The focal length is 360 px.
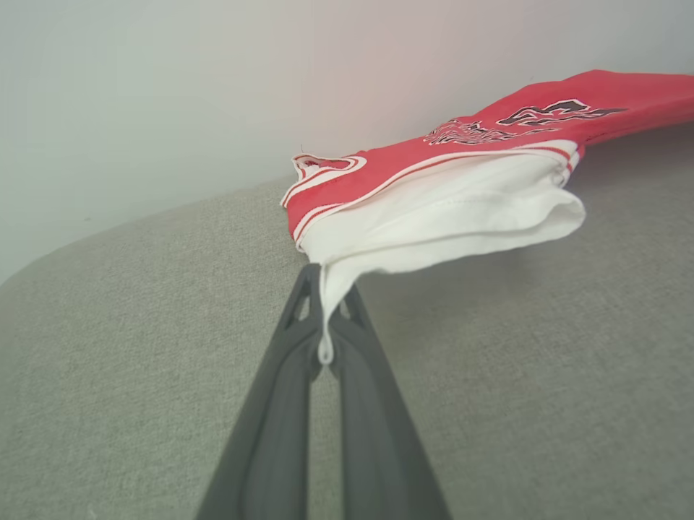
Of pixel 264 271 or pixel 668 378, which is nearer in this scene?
pixel 668 378

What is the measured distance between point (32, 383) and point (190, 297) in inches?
4.44

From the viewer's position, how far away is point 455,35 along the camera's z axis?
1.432ft

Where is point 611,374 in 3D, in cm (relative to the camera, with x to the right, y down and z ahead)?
(11.8, 5.1, 15.9)

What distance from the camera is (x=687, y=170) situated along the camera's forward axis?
24.0 cm

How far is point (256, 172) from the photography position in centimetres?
50.3

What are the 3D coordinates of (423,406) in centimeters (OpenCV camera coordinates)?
(3.5, 6.7, 16.4)

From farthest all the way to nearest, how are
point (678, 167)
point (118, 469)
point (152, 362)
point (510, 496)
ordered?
point (678, 167) > point (152, 362) > point (118, 469) > point (510, 496)

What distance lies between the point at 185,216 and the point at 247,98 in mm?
188

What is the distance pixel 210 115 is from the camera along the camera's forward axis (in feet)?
1.44

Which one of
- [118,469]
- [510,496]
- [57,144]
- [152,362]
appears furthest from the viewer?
[57,144]

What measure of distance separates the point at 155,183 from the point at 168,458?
0.42m

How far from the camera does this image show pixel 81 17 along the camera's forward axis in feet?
1.13

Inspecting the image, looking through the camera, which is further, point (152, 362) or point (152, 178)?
point (152, 178)

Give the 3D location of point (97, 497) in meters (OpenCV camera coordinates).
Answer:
(-0.117, 0.113, 0.161)

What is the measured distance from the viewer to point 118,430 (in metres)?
0.18

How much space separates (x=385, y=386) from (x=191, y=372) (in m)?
0.17

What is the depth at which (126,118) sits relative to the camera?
1.382ft

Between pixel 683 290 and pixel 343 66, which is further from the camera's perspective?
pixel 343 66

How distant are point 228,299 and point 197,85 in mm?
314

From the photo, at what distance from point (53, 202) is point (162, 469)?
483 millimetres

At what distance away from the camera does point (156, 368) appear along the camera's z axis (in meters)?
0.21

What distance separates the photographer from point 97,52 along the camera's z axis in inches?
14.53
